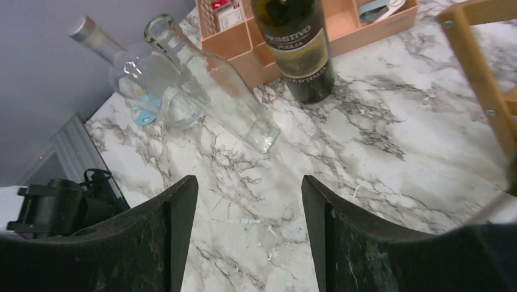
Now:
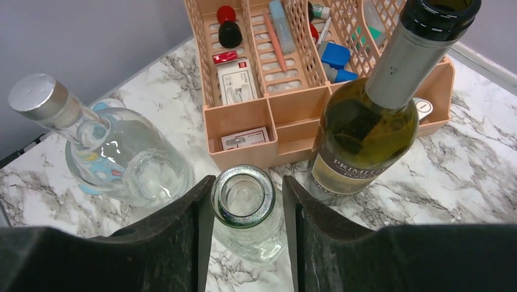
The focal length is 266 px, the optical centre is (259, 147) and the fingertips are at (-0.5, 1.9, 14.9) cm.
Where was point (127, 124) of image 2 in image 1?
[145, 56]
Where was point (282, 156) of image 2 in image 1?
[268, 68]
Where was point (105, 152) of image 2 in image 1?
[127, 69]
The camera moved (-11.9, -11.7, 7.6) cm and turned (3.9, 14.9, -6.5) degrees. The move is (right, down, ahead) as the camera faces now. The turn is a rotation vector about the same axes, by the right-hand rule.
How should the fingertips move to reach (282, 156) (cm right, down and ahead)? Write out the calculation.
In image 1: (268, 68)
Lens distortion: small
Corrected for the turn = (268, 68) rotated by (-3.9, -14.9, 6.5) degrees = (206, 84)
Shift in x = 206 - 282 = -76 px
Pixels from centre = 206 - 259 = -53 px
Depth = (focal length × move right - pixels from centre × move ahead) / shift = (266 × (-11.9) - (-53) × 7.6) / (-76) = (-3165.4 - (-402.8)) / (-76) = -2762.6 / (-76) = 36.4 cm
Right of the camera = (x - centre x) × depth / focal length = (282 - 259) × 36.4 / 266 = 3.1 cm
Down from the camera = (y - centre y) × depth / focal length = (156 - 147) × 36.4 / 266 = 1.2 cm
Offset = (right, down, depth) - fingertips = (3.1, 1.2, 36.4) - (-0.5, 1.9, 14.9) = (3.6, -0.7, 21.5) cm
Between the fingers? no
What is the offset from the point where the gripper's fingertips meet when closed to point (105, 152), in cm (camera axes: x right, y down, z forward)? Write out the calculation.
In image 1: (127, 69)
Lens distortion: small
Corrected for the turn = (127, 69) rotated by (-3.9, -14.9, 6.5) degrees = (41, 55)
Shift in y = 55 - 152 = -97 px
Pixels from centre = 55 - 147 = -92 px
Depth = (focal length × move down - pixels from centre × move ahead) / shift = (266 × (-11.7) - (-92) × 7.6) / (-97) = (-3112.2 - (-699.2)) / (-97) = -2413 / (-97) = 24.9 cm
Right of the camera ≈ -14.7 cm
Down from the camera ≈ 0.5 cm
Offset = (right, down, depth) - fingertips = (-14.7, 0.5, 24.9) - (-0.5, 1.9, 14.9) = (-14.2, -1.4, 10.0) cm
Between the fingers? no
